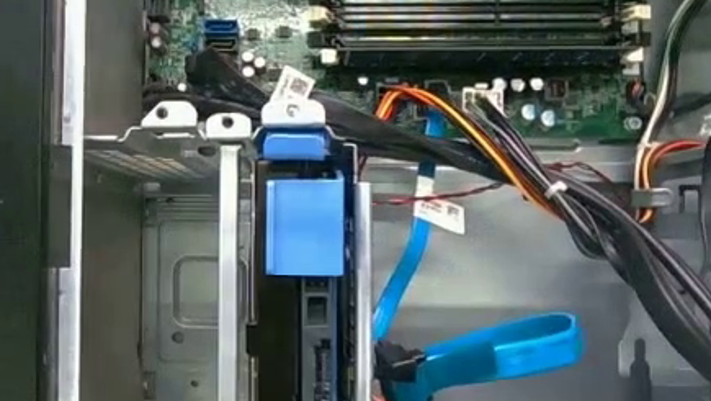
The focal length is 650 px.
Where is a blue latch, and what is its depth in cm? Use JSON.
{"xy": [536, 344], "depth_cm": 18.5}
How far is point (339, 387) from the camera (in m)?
0.183
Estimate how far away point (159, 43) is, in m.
0.313
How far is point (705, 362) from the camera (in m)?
0.203
